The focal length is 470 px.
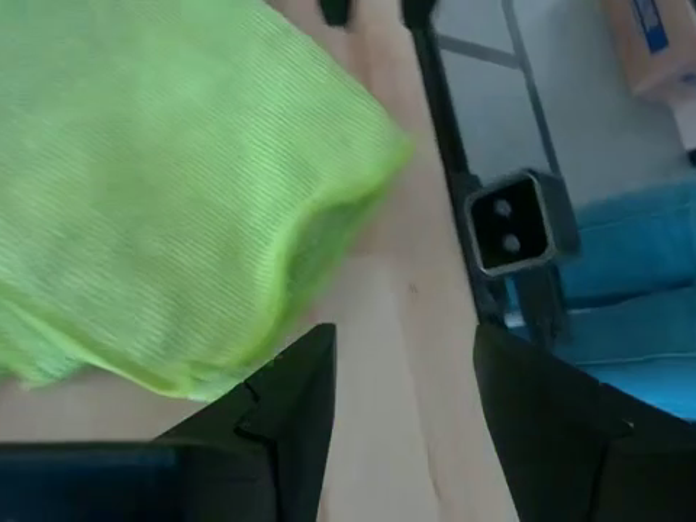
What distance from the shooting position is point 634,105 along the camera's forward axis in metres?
2.428

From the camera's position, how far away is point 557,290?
0.228 metres

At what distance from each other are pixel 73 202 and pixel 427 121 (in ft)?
0.613

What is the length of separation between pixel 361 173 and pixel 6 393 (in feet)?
0.466

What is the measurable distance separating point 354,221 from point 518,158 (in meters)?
1.737

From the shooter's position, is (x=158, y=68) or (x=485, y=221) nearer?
(x=158, y=68)

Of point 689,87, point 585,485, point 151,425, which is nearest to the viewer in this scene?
point 585,485

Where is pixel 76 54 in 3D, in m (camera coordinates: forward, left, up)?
(0.166, 0.094, 0.072)

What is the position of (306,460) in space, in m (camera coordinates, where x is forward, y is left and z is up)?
(0.075, 0.007, -0.032)

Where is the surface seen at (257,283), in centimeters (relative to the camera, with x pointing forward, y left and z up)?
(17.8, 3.4, -0.8)

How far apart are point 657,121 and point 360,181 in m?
3.005

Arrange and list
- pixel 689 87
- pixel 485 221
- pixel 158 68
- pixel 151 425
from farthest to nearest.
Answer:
1. pixel 689 87
2. pixel 485 221
3. pixel 158 68
4. pixel 151 425

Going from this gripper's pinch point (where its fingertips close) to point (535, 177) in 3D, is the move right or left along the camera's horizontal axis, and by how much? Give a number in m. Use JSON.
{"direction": "right", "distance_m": 0.074}

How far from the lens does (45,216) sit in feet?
0.490

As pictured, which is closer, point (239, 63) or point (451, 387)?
point (239, 63)

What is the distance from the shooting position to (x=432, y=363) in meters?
0.229

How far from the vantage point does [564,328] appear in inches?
9.01

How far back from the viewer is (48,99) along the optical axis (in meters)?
0.158

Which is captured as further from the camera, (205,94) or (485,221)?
(485,221)

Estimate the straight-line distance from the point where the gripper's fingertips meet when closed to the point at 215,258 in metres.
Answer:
0.094

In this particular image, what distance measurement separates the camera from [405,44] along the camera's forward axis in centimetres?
27.6

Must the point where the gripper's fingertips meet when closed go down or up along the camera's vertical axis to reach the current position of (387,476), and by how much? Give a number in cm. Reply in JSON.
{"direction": "down", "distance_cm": 7.3}

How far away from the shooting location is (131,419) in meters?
0.158

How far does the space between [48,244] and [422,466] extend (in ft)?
0.566

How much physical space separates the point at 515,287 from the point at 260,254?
0.136 meters

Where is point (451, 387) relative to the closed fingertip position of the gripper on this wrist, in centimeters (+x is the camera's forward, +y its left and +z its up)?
(12.3, -3.7, -4.3)

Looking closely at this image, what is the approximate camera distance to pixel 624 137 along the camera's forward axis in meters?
2.271
